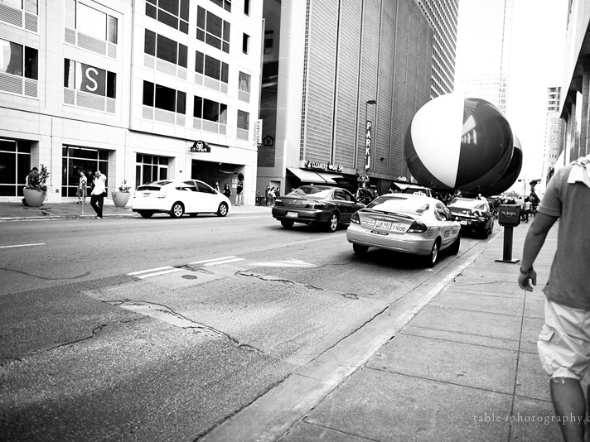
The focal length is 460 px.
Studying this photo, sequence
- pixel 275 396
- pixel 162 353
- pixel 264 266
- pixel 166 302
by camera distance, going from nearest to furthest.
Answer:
pixel 275 396 < pixel 162 353 < pixel 166 302 < pixel 264 266

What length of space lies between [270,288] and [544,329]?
15.5 feet

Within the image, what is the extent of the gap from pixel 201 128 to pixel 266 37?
1742cm

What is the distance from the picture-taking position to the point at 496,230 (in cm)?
2318

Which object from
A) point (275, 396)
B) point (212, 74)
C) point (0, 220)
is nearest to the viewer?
point (275, 396)

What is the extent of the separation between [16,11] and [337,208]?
18.7 metres

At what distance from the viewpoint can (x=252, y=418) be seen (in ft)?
10.2

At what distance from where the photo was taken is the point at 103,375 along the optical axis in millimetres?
3644

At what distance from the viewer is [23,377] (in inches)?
138

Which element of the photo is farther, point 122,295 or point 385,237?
point 385,237

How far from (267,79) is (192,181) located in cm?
2727

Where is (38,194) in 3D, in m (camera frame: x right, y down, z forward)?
(-10.99, -1.16, 20.04)

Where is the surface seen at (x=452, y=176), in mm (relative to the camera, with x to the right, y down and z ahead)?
(5638, -1592, 16368)

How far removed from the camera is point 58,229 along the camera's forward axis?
1244cm

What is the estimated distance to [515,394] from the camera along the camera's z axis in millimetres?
3432

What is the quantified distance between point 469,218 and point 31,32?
22.2m

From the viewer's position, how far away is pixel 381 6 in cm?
6382

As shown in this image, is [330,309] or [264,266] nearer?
[330,309]

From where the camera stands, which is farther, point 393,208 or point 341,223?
point 341,223

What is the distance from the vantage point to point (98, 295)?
584cm

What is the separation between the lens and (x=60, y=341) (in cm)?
425

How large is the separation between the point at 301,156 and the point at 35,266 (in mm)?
39665

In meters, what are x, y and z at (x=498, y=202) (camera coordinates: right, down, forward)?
(21.09, -1.93, 47.13)
